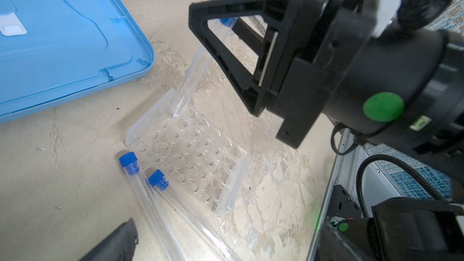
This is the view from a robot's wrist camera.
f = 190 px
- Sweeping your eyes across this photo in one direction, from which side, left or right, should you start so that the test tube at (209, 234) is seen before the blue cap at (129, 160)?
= right
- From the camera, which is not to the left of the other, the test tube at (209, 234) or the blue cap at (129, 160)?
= the test tube
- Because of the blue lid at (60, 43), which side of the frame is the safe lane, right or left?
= right
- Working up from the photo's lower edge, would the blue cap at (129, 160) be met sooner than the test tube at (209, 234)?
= no
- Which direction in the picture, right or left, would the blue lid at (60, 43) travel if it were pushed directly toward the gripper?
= right
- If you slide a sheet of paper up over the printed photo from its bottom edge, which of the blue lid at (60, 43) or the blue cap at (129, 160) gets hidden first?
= the blue cap
